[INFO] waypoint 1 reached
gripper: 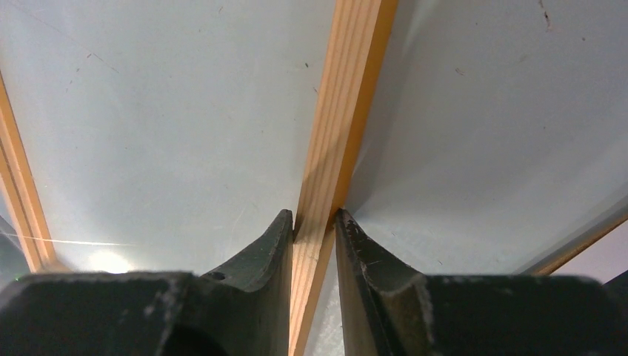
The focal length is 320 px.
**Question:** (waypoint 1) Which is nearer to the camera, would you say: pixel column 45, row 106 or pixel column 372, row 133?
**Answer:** pixel column 372, row 133

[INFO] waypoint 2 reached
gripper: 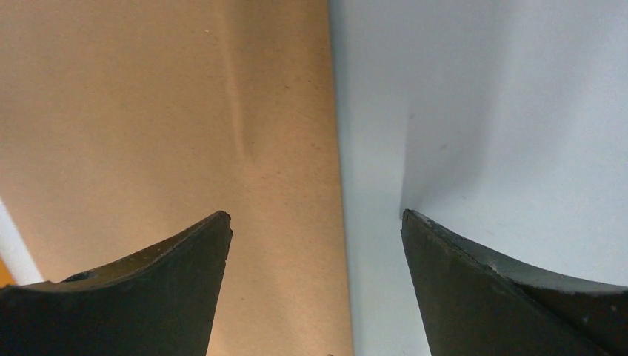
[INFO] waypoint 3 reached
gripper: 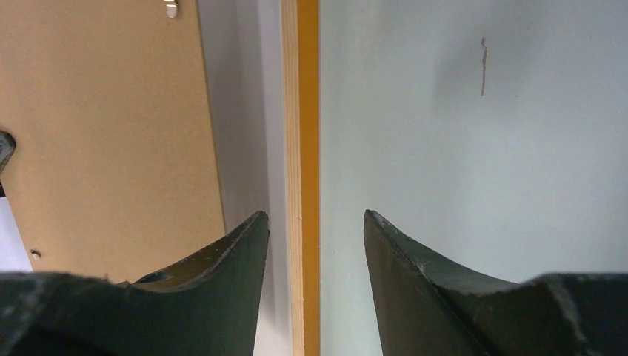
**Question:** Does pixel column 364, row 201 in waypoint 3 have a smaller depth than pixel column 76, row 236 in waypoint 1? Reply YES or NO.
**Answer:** YES

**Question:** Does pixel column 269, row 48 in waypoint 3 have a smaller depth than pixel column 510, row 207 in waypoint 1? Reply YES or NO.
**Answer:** NO

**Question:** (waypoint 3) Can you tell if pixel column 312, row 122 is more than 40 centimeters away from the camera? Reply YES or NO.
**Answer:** NO

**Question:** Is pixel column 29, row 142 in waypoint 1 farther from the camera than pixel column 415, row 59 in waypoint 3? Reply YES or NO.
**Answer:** YES

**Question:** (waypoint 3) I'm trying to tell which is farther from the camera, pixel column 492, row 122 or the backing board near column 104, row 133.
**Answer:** the backing board near column 104, row 133

